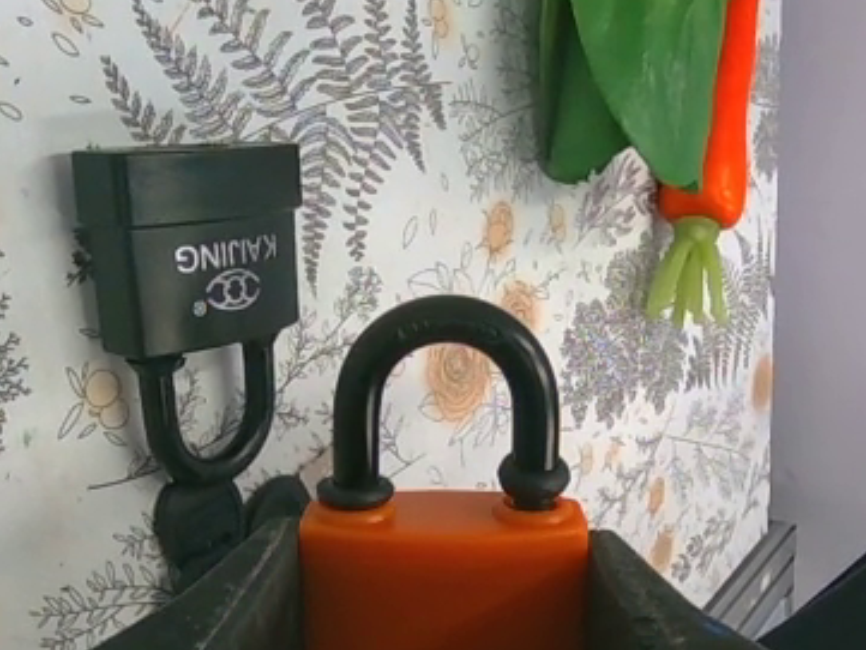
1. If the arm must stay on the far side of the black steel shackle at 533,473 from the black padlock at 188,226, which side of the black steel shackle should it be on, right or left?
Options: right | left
right
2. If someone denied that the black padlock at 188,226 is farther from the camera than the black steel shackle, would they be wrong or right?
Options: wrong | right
wrong
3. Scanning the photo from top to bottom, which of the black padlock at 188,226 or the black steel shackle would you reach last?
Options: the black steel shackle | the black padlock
the black steel shackle
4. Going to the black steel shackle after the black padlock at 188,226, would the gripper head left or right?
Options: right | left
right
